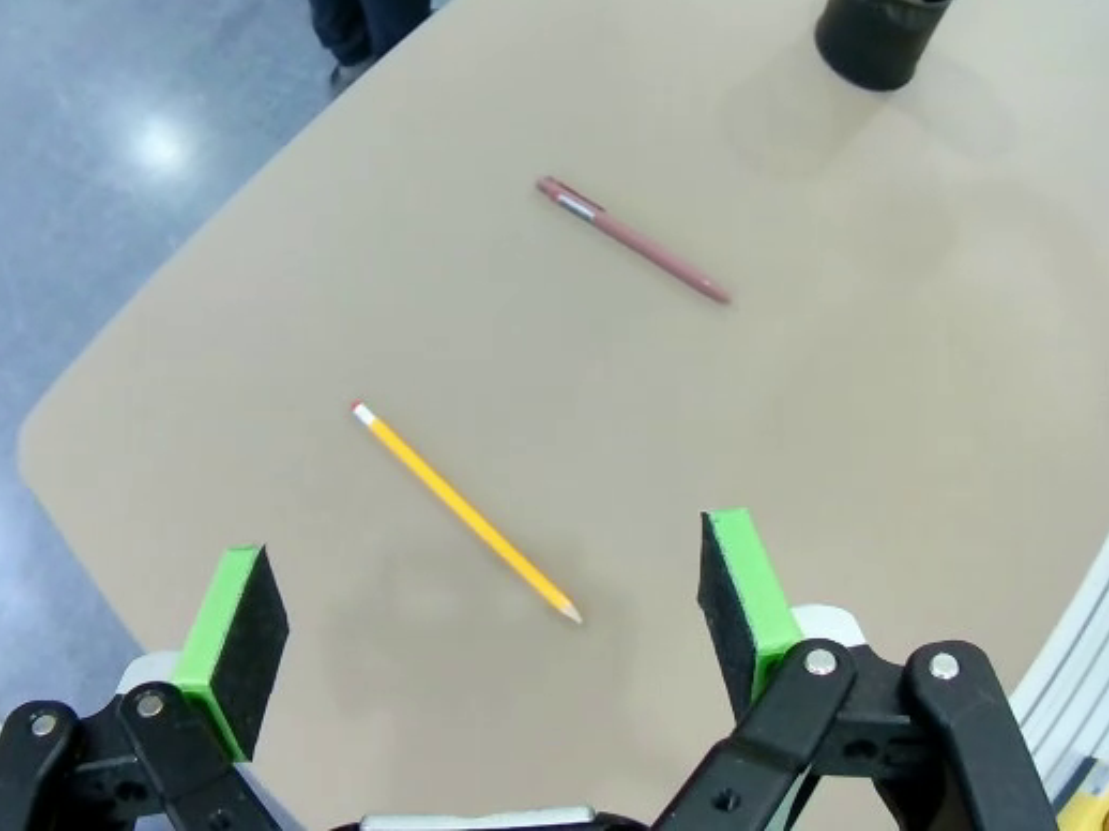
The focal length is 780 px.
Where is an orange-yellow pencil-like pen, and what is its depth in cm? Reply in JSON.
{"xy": [467, 512], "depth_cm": 43.1}
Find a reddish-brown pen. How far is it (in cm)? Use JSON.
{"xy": [632, 240], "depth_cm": 47.3}
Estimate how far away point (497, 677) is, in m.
0.407
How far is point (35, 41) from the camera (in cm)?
184.2
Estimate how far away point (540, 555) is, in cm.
42.6
